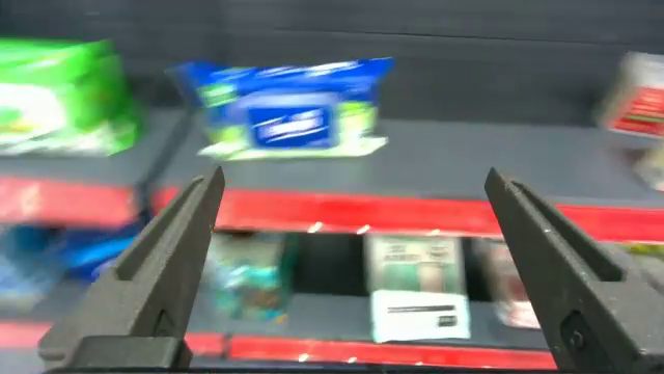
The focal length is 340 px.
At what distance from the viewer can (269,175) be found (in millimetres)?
370

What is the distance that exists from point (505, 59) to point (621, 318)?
0.579 meters

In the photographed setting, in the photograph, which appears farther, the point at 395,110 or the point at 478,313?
the point at 478,313

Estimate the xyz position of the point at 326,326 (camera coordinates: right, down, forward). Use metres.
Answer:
(-0.009, 0.254, 0.645)

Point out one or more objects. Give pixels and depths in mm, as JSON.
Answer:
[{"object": "wipes pack", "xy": [285, 104], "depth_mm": 333}]

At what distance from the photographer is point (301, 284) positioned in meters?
0.705

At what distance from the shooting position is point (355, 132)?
14.34 inches

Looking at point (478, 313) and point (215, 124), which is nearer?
point (215, 124)

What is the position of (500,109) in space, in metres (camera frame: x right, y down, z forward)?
(0.239, -0.117, 0.479)

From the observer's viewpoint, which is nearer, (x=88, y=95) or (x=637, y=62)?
(x=88, y=95)

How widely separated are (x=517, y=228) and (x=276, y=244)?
48.1 cm

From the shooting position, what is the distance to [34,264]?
0.664 meters

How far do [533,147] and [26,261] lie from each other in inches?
35.03

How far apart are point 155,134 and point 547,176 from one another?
0.463 m

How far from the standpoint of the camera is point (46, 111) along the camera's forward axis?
1.095ft

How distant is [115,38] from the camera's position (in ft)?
1.797

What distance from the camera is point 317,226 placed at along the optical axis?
36.5 centimetres

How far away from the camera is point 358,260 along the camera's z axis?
29.53 inches
